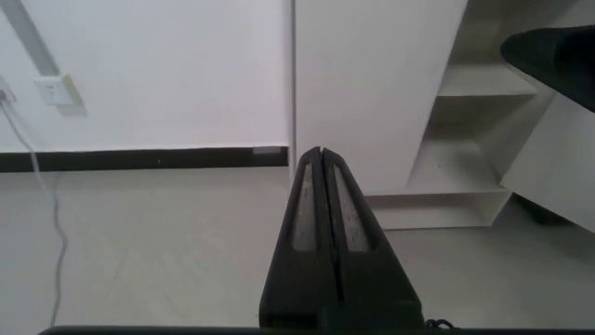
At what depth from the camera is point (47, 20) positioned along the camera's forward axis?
2.259 ft

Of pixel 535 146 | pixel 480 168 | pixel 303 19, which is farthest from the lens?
pixel 480 168

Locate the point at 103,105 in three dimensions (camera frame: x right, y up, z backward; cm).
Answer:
(-52.0, 17.8, -82.1)

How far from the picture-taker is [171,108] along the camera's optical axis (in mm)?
837

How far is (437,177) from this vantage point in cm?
75.3

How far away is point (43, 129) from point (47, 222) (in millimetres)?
266

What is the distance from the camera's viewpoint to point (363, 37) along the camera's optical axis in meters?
0.471

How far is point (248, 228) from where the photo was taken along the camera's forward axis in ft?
2.656

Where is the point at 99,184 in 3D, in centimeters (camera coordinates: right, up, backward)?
(-58.6, -4.1, -90.8)

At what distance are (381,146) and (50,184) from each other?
963 mm

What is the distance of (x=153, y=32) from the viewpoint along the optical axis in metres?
0.714

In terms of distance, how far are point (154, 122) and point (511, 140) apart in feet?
3.028

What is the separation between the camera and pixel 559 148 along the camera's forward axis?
23.68 inches

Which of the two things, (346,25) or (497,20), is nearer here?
(346,25)

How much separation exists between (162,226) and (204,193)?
5.74 inches

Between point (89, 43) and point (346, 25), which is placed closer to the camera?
point (346, 25)

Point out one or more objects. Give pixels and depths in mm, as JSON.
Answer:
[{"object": "floor", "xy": [139, 243], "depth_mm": 775}]

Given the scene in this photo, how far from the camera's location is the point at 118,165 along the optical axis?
93.2 centimetres
